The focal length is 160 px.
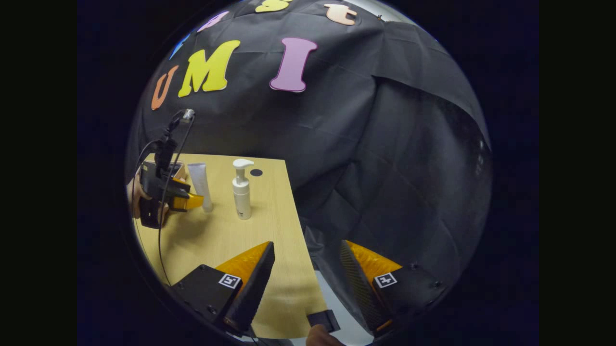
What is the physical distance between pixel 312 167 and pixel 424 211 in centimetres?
64.1

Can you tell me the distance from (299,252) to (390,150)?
63.2 centimetres

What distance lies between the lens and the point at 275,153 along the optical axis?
795 mm

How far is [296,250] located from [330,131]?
2.189ft

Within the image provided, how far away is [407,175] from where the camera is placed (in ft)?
1.914

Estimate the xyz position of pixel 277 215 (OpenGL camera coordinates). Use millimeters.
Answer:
(-89, -101, -503)

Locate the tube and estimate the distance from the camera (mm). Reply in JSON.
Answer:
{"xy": [199, 185], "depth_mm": 347}

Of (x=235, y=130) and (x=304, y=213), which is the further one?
(x=304, y=213)

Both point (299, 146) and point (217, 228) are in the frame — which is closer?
point (217, 228)

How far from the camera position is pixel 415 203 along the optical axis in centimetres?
54.5

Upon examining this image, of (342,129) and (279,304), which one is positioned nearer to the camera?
(279,304)

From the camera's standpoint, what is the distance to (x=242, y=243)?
37.8 centimetres

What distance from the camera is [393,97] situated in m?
0.575

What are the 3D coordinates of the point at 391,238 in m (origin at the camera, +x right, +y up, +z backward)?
(0.407, -0.270, -0.630)

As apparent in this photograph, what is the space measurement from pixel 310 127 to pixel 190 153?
0.655 meters

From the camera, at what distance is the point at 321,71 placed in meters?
0.553

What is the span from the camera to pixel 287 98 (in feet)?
2.017

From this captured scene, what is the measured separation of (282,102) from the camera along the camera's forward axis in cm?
62.4
